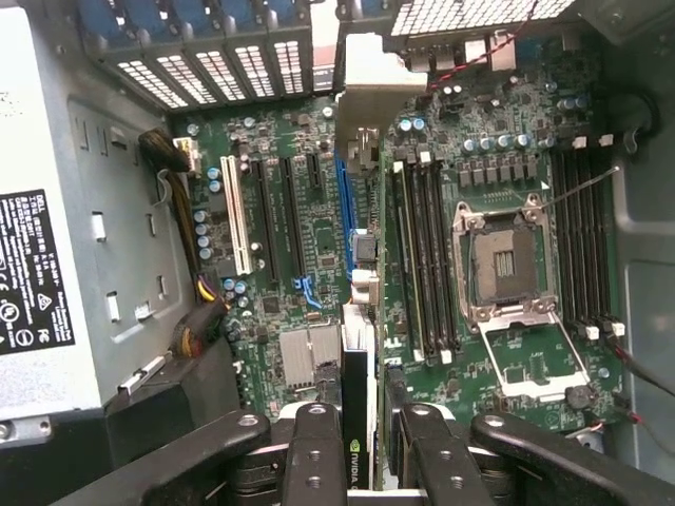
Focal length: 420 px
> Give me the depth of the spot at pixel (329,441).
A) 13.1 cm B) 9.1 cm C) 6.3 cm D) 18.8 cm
B
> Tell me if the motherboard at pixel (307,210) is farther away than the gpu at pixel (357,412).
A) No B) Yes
B
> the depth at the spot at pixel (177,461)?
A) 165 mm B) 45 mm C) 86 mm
C
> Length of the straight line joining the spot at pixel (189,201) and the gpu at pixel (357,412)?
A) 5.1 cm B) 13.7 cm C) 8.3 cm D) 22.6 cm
D
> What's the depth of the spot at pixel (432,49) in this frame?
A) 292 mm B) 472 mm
A
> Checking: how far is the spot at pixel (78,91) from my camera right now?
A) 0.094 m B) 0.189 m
B
